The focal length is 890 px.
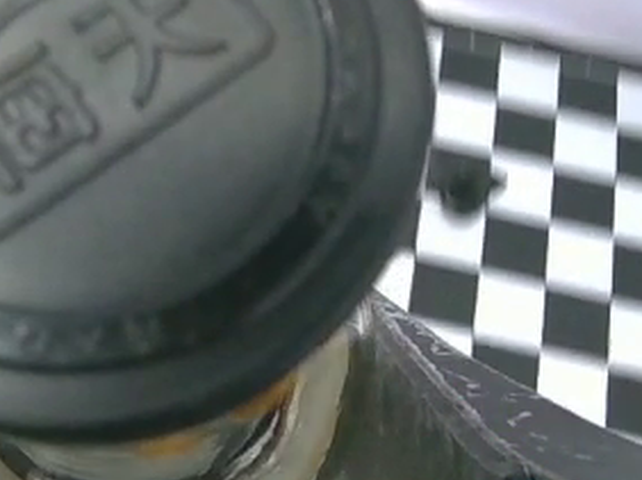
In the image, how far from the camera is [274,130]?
67mm

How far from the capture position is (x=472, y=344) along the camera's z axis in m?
0.485

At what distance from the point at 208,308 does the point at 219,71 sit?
1.8 centimetres

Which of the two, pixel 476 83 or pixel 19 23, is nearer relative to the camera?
pixel 19 23

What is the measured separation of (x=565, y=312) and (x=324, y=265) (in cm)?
45.4

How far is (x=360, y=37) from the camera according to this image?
2.78 inches

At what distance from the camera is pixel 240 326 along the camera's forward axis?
6.4cm

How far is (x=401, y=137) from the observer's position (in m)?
0.072

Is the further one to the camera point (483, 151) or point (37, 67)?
point (483, 151)

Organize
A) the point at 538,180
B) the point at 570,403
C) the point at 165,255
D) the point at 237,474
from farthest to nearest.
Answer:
the point at 538,180
the point at 570,403
the point at 237,474
the point at 165,255

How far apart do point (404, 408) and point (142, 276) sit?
0.052m

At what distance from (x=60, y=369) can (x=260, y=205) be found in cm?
1.9

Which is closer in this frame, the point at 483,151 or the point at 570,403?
the point at 570,403

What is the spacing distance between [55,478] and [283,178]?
63 millimetres

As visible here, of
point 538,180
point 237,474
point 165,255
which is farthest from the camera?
point 538,180

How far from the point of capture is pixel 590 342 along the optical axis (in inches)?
19.60

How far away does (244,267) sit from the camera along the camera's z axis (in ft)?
0.212

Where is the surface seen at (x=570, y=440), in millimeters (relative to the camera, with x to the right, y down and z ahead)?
(22, 18, 87)

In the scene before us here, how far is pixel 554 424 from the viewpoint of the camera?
0.092m

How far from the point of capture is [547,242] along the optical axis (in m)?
0.513

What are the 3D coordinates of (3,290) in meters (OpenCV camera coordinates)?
(-0.022, 0.004, 0.060)

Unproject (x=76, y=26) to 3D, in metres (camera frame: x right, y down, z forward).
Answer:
(-0.018, -0.016, 0.064)
